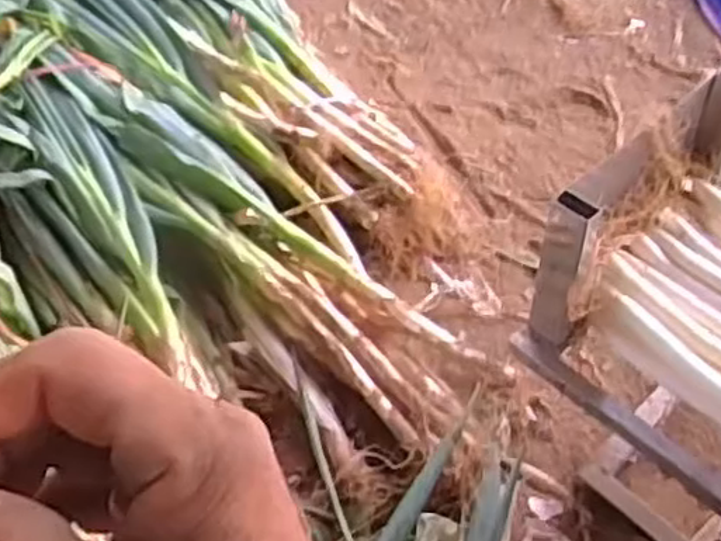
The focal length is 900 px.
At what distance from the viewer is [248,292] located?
3.141 feet

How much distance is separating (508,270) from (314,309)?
0.259 metres

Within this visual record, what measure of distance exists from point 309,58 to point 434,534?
25.79 inches

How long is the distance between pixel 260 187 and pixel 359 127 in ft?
0.479

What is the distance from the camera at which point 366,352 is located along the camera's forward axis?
901mm

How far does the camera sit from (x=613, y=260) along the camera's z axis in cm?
77.8

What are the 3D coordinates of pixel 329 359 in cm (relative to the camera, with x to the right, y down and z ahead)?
(-2.9, 8.9, 92.1)

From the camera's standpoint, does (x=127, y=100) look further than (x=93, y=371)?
Yes

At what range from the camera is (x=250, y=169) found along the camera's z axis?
42.75 inches

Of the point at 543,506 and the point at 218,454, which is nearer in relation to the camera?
the point at 218,454

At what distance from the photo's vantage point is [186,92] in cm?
110.3

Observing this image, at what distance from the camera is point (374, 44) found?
132.3 centimetres

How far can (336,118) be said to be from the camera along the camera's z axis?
1.107 m

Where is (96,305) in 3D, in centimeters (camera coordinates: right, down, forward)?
(-26.1, 3.4, 92.6)

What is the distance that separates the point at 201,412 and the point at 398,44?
1.181m

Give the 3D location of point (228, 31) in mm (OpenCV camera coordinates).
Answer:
(-167, -307, 1158)

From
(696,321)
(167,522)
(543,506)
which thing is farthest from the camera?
(543,506)

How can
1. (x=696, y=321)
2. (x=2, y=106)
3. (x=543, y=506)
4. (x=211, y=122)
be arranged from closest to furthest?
(x=696, y=321)
(x=543, y=506)
(x=2, y=106)
(x=211, y=122)

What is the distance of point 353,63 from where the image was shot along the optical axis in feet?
4.259

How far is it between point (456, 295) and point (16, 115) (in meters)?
0.515

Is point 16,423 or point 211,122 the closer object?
point 16,423

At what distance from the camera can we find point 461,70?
1.275 meters

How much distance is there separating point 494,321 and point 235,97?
42.0 cm
